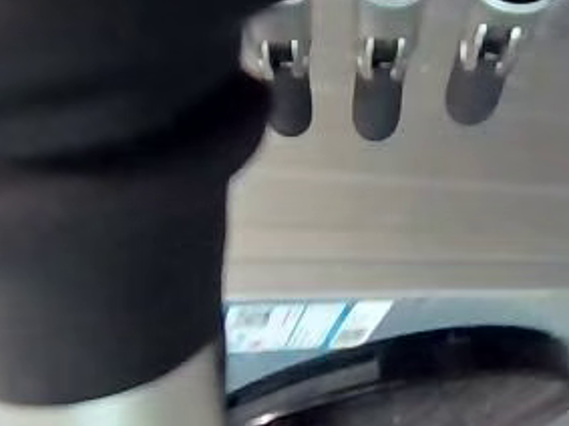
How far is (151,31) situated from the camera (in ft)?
0.176

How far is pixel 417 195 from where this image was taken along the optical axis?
1.728 ft

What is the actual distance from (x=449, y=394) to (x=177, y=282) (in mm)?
488

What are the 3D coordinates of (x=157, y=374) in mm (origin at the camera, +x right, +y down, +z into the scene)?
(-14, 18, 68)

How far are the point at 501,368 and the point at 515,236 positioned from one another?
11.7 cm

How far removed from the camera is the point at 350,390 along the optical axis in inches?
18.43

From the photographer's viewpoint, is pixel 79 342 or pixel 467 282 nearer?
pixel 79 342

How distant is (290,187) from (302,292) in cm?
10.2

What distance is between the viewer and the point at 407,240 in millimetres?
492

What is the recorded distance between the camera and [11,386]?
0.219 feet

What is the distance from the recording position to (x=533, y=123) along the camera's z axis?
24.74 inches

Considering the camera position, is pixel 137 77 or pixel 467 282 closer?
pixel 137 77

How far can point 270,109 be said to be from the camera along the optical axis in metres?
0.069

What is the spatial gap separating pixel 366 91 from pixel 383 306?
0.300m

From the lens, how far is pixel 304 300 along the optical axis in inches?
17.11

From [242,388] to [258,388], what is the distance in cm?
1.6

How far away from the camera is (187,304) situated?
0.220 ft

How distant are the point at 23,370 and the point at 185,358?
0.016 metres

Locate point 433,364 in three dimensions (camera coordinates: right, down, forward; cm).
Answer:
(12.0, 12.2, 47.7)

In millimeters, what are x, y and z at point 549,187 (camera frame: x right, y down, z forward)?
(260, -25, 570)

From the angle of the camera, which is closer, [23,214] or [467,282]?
[23,214]
